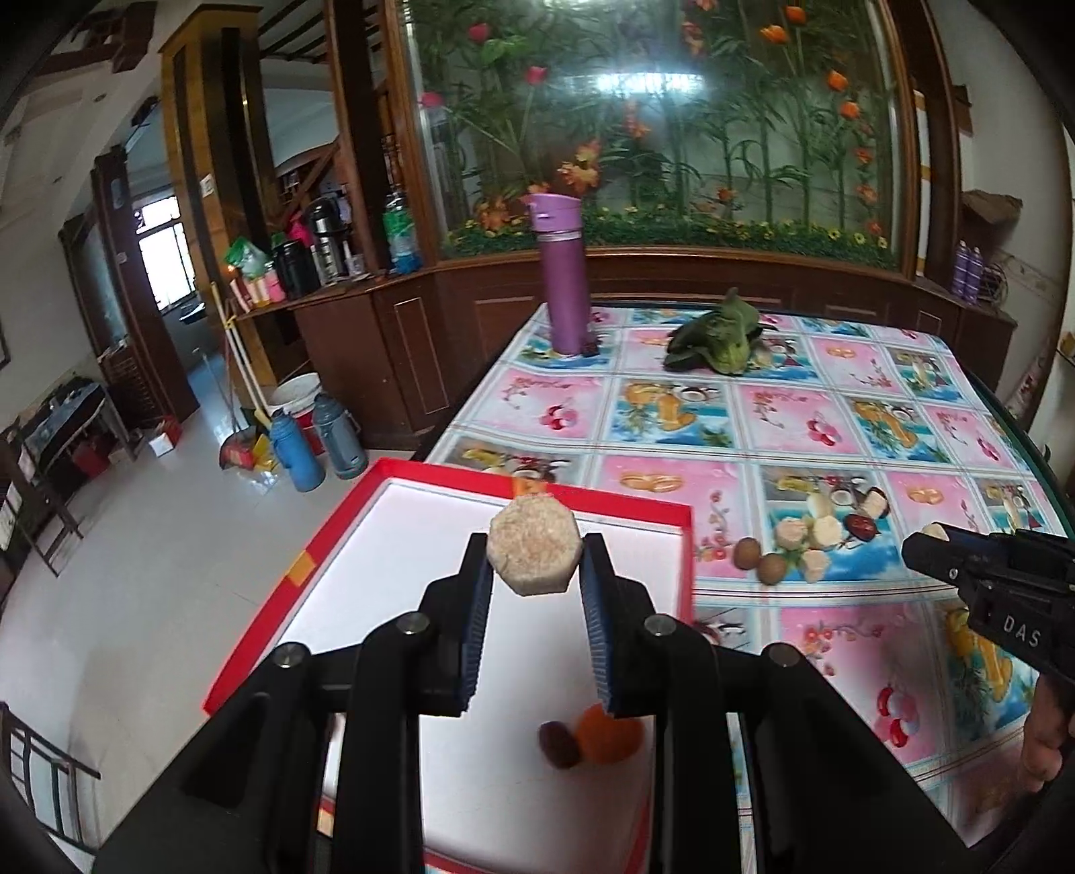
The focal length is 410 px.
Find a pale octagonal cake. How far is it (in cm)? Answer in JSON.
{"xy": [533, 552], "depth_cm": 10.3}
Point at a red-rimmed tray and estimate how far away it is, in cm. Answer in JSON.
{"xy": [605, 505], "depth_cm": 29.9}
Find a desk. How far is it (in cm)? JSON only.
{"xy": [773, 417], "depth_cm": 39.0}
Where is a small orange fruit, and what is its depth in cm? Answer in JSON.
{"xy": [609, 733], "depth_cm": 16.0}
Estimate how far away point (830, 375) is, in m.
0.444
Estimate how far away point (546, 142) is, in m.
1.088
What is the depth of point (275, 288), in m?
1.386
